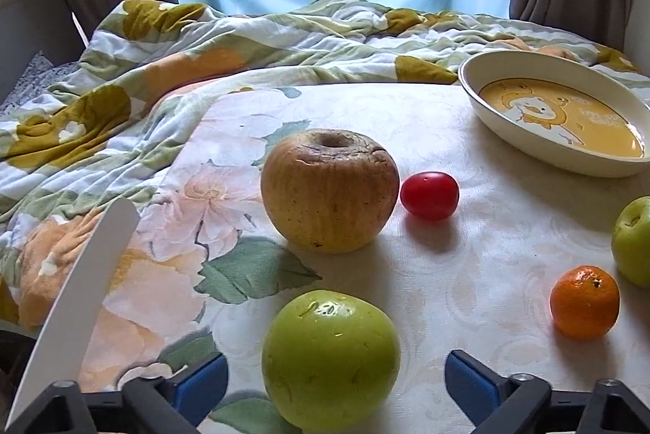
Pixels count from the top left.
width of the green apple near <329, 347> in scene: 49 mm.
straight-line distance the cherry tomato near <430, 193> to the green apple near <329, 347>: 119 mm.
foreground pick, the green apple near <329, 347> vs the cherry tomato near <430, 193>: The green apple.
